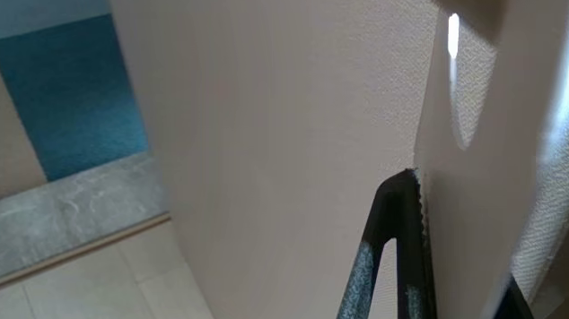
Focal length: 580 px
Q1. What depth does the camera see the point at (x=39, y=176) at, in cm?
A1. 151

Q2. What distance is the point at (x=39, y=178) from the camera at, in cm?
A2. 150

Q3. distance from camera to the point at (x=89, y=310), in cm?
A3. 122

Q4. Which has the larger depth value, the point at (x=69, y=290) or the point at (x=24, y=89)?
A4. point at (x=24, y=89)

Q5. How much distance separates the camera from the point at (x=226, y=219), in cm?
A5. 64

